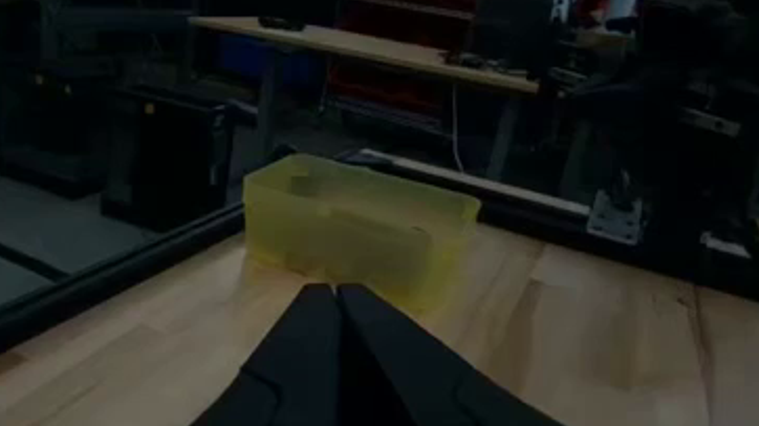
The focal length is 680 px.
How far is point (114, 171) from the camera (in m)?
2.760
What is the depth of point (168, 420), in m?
0.372
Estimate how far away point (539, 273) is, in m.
0.634
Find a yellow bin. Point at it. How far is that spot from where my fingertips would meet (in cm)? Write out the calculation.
Where the fingertips would meet: pixel (342, 318), depth: about 11.0 cm
Yellow bin: pixel (347, 223), depth: about 52.9 cm
Forward = object depth - fingertip depth = 52.9 - 11.0 = 41.9 cm
Right of the fingertips: about 4.2 cm
Down from the fingertips: about 0.0 cm
Total distance = sqrt(forward^2 + right^2 + down^2) = sqrt(41.9^2 + 4.2^2 + 0.0^2) = 42.1 cm
